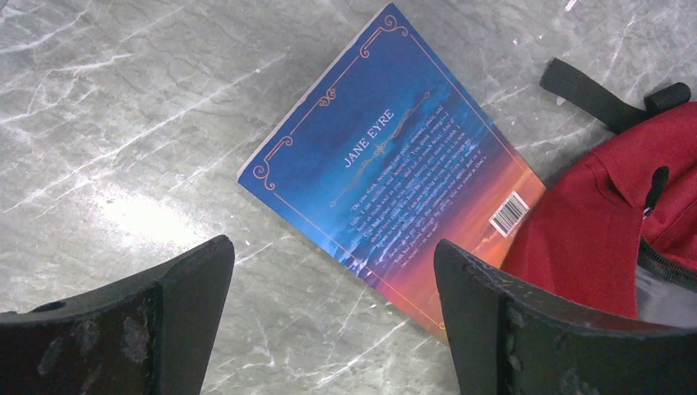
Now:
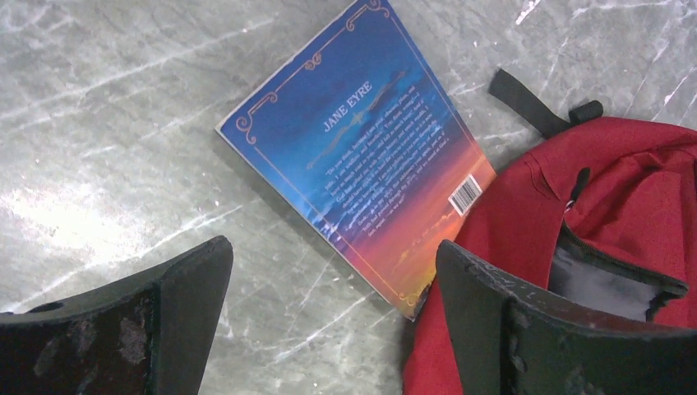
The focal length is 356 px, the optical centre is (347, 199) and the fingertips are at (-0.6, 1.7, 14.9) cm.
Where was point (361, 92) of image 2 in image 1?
[382, 121]
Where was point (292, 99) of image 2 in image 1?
[308, 139]
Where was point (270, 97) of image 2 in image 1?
[285, 141]
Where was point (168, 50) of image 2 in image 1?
[185, 102]
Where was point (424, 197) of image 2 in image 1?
[461, 221]
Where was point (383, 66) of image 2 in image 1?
[404, 89]
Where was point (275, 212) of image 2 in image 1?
[306, 246]
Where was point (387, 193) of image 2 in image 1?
[419, 222]
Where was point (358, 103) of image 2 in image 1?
[380, 133]
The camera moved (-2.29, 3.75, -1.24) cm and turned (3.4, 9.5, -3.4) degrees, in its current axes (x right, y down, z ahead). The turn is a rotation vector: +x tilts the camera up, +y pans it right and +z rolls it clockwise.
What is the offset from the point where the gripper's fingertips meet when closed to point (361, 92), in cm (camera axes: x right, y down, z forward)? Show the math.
Match in image 1: (382, 121)
Lens distortion: small
Without the rotation = (382, 121) rotated by (-3.4, -9.5, 3.4) degrees = (327, 144)
Shift in y = 144 - 92 = 52 px
Pixels from centre = 144 - 199 = -55 px
Depth = (focal length * move down - pixels from centre * move ahead) / shift = (356 * 3.75 - (-55) * (-1.24)) / 52 = (1335 - 68.2) / 52 = 1266.8 / 52 = 24.4 cm
Right of the camera = (x - centre x) * depth / focal length = (361 - 347) * 24.4 / 356 = 1.0 cm
Down from the camera = (y - centre y) * depth / focal length = (92 - 199) * 24.4 / 356 = -7.3 cm
From the fingertips = (right, down, depth) - fingertips = (1.0, -7.3, 24.4) - (-0.6, 1.7, 14.9) = (1.6, -9.0, 9.5) cm
If I closed now, would that point be between the fingertips? no
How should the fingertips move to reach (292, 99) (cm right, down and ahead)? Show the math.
Match in image 1: (308, 139)
Lens distortion: small
Without the rotation = (308, 139) rotated by (-3.4, -9.5, 3.4) degrees = (250, 155)
Shift in y = 155 - 99 = 56 px
Pixels from centre = 155 - 199 = -44 px
Depth = (focal length * move down - pixels from centre * move ahead) / shift = (356 * 3.75 - (-44) * (-1.24)) / 56 = (1335 - 54.56) / 56 = 1280.44 / 56 = 22.9 cm
Right of the camera = (x - centre x) * depth / focal length = (292 - 347) * 22.9 / 356 = -3.5 cm
Down from the camera = (y - centre y) * depth / focal length = (99 - 199) * 22.9 / 356 = -6.4 cm
From the fingertips = (right, down, depth) - fingertips = (-3.5, -6.4, 22.9) - (-0.6, 1.7, 14.9) = (-2.9, -8.1, 8.0) cm
If I closed now, would that point be between the fingertips? no
